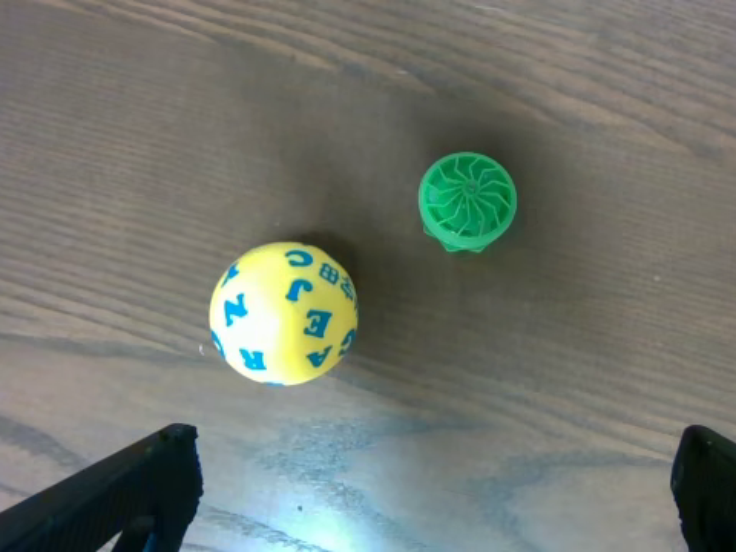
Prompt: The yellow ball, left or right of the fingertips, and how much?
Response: 5.9 centimetres left

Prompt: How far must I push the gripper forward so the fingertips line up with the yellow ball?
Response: Approx. 10.8 centimetres

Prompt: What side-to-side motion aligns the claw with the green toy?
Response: 2.0 centimetres right

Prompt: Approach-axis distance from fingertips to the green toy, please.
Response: Approx. 17.7 centimetres

